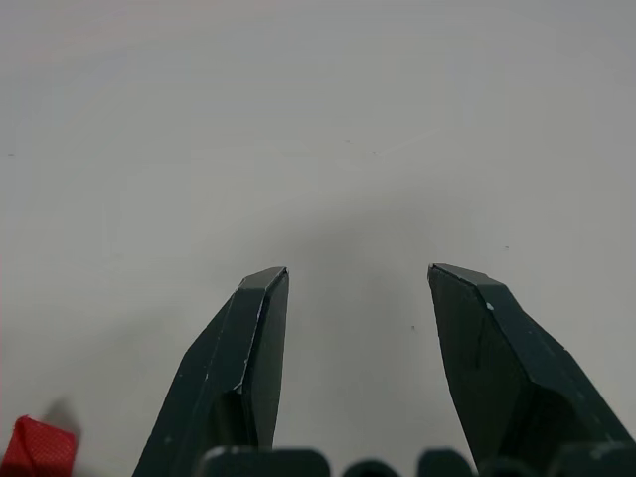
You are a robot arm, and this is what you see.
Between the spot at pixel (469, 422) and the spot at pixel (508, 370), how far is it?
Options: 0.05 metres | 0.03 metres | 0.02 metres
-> 0.02 metres
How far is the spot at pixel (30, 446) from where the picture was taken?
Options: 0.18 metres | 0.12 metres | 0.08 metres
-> 0.12 metres
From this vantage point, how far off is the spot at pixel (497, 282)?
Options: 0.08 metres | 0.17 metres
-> 0.08 metres
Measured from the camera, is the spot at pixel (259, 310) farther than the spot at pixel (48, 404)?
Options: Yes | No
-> No
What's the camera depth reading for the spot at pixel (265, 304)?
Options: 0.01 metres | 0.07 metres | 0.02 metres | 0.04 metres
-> 0.07 metres
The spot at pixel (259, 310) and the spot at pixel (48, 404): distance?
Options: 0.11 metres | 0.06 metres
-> 0.11 metres
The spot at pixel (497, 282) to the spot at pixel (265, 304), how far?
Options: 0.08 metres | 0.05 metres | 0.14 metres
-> 0.05 metres
